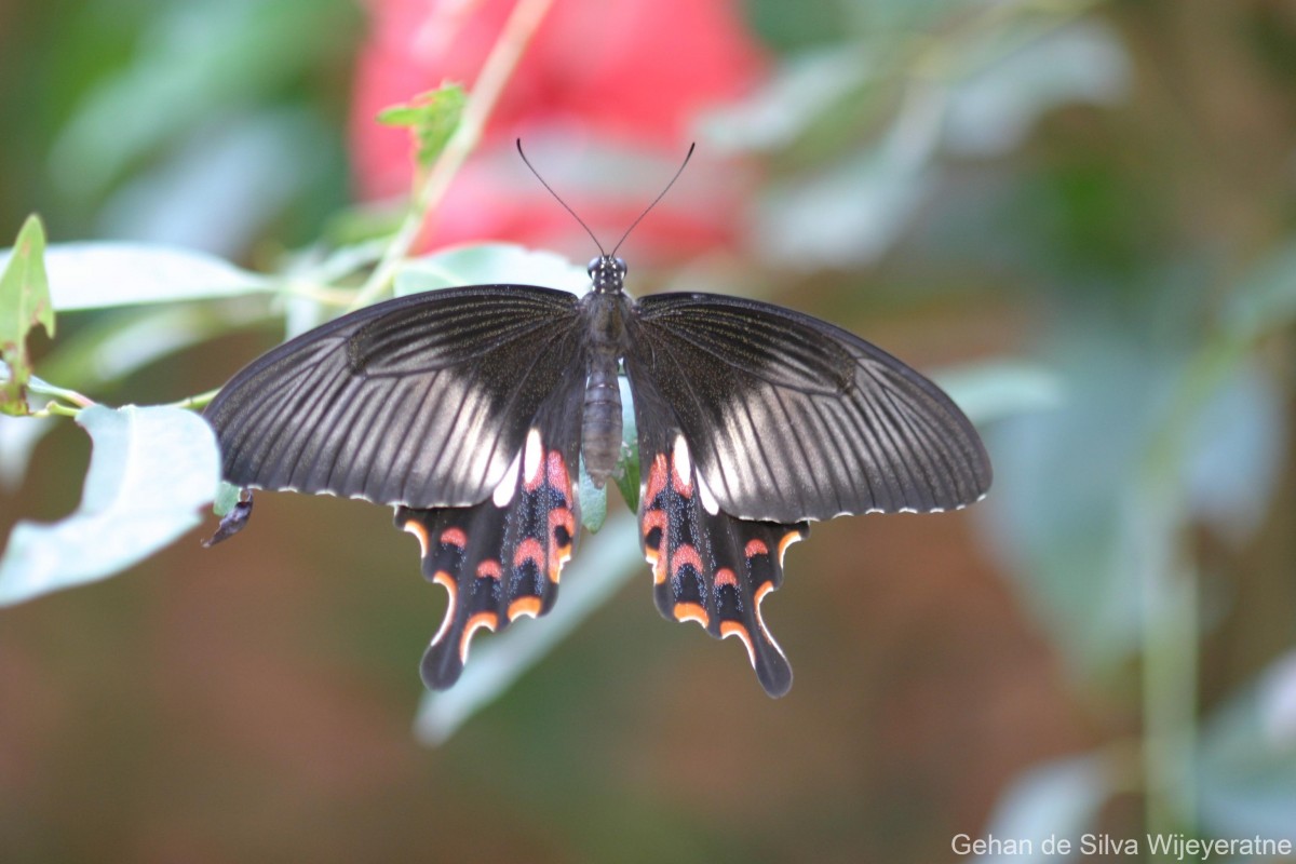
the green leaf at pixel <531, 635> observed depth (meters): 0.253
